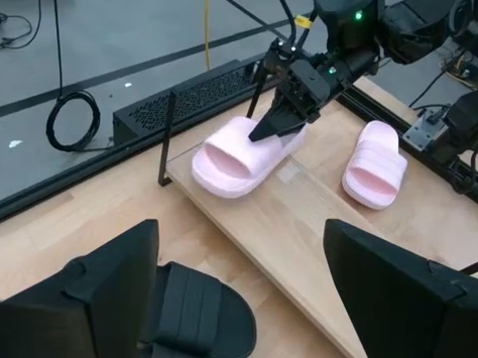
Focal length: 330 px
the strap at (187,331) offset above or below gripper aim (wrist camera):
down by 21.4 cm
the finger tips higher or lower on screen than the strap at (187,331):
higher
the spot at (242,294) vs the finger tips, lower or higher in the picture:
lower
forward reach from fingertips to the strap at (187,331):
17.3 cm
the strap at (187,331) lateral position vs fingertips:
left by 4.1 cm
